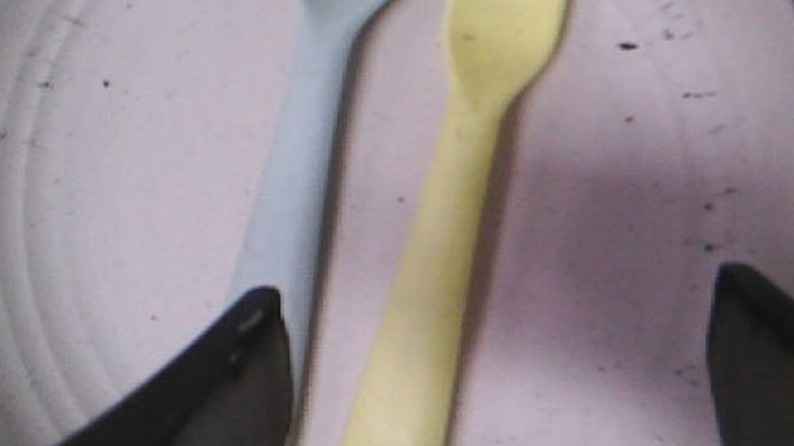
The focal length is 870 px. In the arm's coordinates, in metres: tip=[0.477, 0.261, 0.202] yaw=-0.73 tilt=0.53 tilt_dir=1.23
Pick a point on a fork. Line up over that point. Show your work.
Fork: at (505, 11)
Where the gripper would land: (583, 295)
Offset right in the picture: about -0.014 m
Offset up in the picture: about 0.062 m
Picture right, in the arm's axes = (cos(yaw), sin(yaw)) = (cos(-0.73), sin(-0.73)) = (0.745, -0.667)
Picture up, in the arm's axes = (-sin(yaw), cos(yaw)) = (0.667, 0.745)
Move = offset right * picture right + offset up * picture up = -0.014 * (0.745, -0.667) + 0.062 * (0.667, 0.745) = (0.031, 0.056) m
New position = tip + move = (0.477, 0.261) + (0.031, 0.056) = (0.508, 0.317) m
Distance to move = sqrt(0.031^2 + 0.056^2) = 0.064 m
Lined up to begin with (within 0.02 m)? 0.064 >= 0.02, so no
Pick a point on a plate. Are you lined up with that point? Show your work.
Plate: at (117, 14)
Where the gripper would land: (583, 295)
Offset right in the picture: about -0.108 m
Offset up in the picture: about 0.066 m
Picture right, in the arm's axes = (cos(yaw), sin(yaw)) = (cos(-0.73), sin(-0.73)) = (0.745, -0.667)
Picture up, in the arm's axes = (-sin(yaw), cos(yaw)) = (0.667, 0.745)
Move = offset right * picture right + offset up * picture up = -0.108 * (0.745, -0.667) + 0.066 * (0.667, 0.745) = (-0.036, 0.121) m
New position = tip + move = (0.477, 0.261) + (-0.036, 0.121) = (0.441, 0.382) m
Distance to move = sqrt((-0.036)^2 + 0.121^2) = 0.126 m
Lined up (within 0.02 m)? 0.126 >= 0.02, so no
